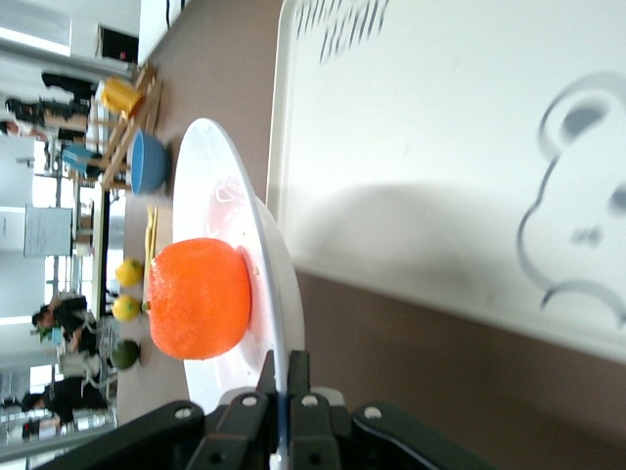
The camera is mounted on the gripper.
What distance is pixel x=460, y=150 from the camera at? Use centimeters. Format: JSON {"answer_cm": 20.5}
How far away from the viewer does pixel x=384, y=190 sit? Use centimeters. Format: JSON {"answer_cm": 25.1}
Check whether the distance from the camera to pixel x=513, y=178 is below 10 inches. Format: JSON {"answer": true}
